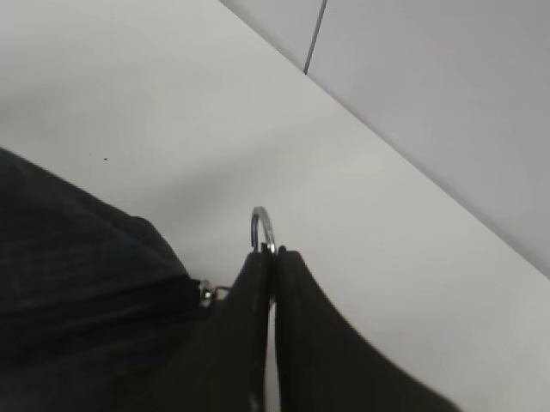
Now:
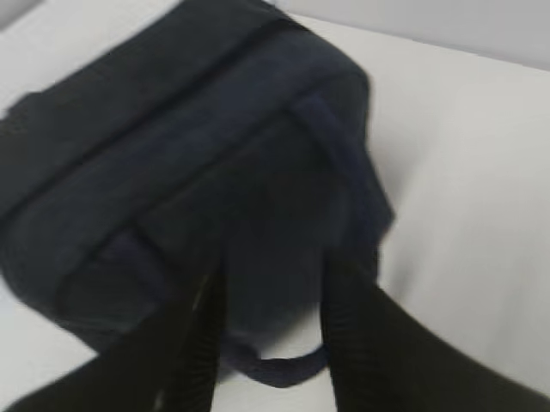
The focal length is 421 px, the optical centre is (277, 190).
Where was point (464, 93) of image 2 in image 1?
[447, 260]
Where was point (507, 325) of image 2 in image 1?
out of view
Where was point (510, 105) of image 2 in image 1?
[492, 298]
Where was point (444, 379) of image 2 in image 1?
on the gripper
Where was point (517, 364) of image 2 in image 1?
out of view
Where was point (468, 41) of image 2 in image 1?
[472, 198]
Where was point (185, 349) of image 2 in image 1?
on the gripper
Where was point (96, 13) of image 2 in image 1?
out of view
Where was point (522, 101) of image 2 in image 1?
[507, 300]
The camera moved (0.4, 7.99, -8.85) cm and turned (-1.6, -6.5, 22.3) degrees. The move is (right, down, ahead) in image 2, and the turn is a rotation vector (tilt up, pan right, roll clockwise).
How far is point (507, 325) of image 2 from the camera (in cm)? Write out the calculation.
Same point in image 1: out of view, so can't triangulate
Depth by eye ≈ 29.1 cm
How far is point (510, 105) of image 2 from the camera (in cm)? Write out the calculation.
Same point in image 1: (492, 298)
Lens distortion: small
Without the rotation = (492, 298) rotated by (1.6, 6.5, -22.3) degrees = (579, 188)
Disparity in y = 188 - 105 = 83 px
Pixels from centre = 188 - 190 = -2 px
Depth = (focal length × move down - pixels from centre × move ahead) / disparity = (421 × 7.99 - (-2) × (-8.85)) / 83 = (3363.79 - 17.7) / 83 = 3346.09 / 83 = 40.3 cm
